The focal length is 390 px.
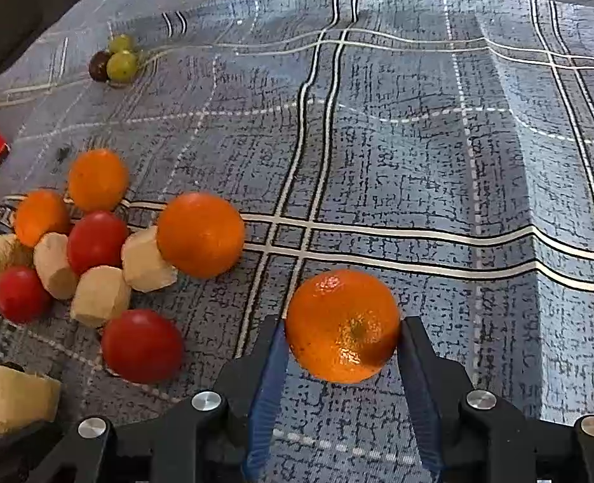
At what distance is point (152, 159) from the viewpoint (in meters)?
0.219

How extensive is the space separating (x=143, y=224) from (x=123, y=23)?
250 mm

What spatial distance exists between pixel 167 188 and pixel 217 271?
0.074m

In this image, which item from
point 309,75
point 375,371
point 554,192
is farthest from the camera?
point 309,75

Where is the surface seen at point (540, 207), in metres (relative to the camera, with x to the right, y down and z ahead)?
(0.098, -0.013, 0.135)

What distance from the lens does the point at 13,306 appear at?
6.31 inches

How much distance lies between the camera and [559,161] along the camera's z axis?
0.154 meters

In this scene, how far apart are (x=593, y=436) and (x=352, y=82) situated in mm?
204

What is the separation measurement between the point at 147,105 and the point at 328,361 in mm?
228

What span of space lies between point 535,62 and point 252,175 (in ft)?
0.620

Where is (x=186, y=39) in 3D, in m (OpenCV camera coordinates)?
(-0.100, -0.173, 0.297)

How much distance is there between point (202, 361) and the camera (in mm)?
148

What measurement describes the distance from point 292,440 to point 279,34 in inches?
10.26

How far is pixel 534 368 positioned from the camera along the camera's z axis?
107 mm

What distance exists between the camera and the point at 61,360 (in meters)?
0.161

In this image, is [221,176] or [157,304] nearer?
[157,304]

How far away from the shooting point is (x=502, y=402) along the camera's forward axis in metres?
0.074

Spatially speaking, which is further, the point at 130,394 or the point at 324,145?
the point at 324,145

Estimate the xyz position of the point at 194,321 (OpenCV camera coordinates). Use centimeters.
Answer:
(-4.3, 3.3, 15.8)

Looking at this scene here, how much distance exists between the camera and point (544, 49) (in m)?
0.200

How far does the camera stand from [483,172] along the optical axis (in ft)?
0.515

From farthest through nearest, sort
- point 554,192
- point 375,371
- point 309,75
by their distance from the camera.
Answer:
point 309,75, point 554,192, point 375,371

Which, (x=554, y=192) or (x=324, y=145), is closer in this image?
(x=554, y=192)
